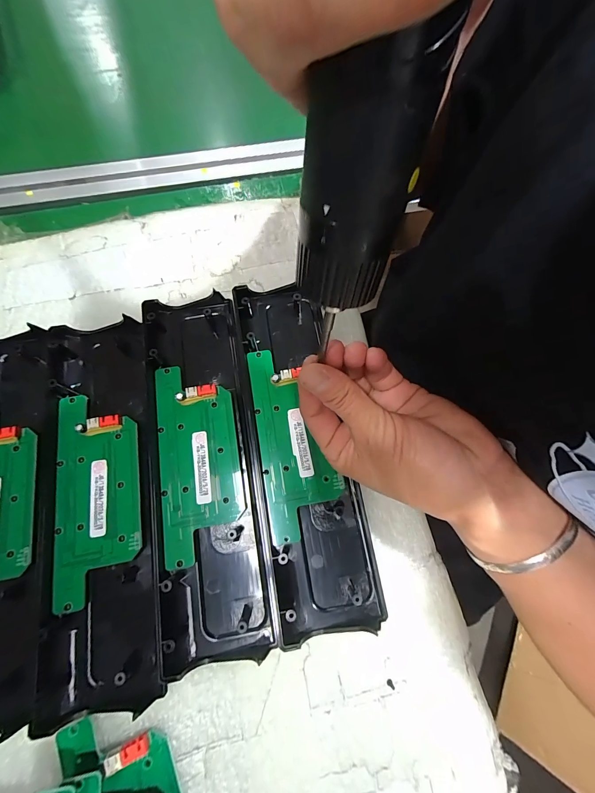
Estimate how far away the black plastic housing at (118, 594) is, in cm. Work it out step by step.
Opposite edges: (126, 316), (105, 712)
Actual size ≈ 26.9 cm
Apparent size = √((126 − 105)² + (712 − 316)²) = 397 px
Focal length ≈ 320 px
Distance from the camera = focal length × actual size ÷ apparent size = 320 × 26.9 ÷ 397 = 21.7 cm
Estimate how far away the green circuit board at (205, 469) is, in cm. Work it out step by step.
Opposite edges: (178, 367), (188, 568)
Actual size ≈ 14.2 cm
Apparent size = √((188 − 178)² + (568 − 367)²) = 201 px
Distance from the camera = focal length × actual size ÷ apparent size = 320 × 14.2 ÷ 201 = 22.6 cm
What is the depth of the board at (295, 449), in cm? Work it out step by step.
Opposite edges: (270, 351), (296, 543)
Actual size ≈ 14.0 cm
Apparent size = √((296 − 270)² + (543 − 351)²) = 194 px
Distance from the camera = focal length × actual size ÷ apparent size = 320 × 14.0 ÷ 194 = 23.1 cm
